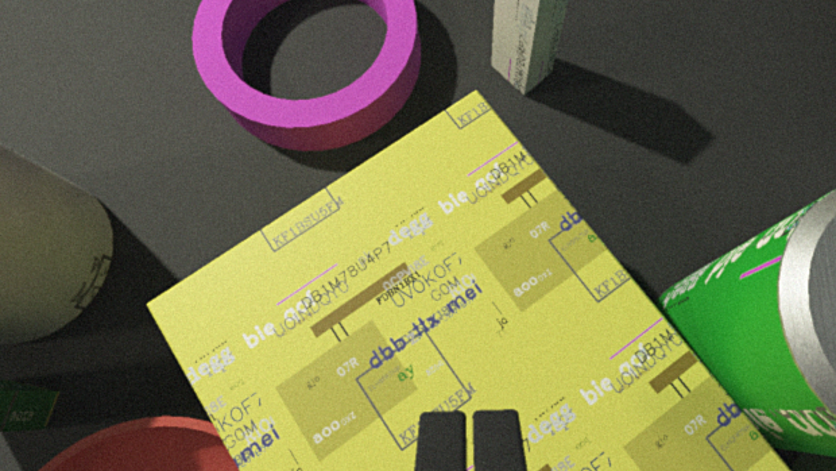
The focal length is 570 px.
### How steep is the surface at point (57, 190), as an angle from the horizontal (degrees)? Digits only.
89

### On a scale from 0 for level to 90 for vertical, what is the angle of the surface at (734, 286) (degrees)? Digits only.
90

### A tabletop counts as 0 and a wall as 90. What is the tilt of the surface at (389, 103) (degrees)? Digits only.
90

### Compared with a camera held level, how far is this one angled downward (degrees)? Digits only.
73

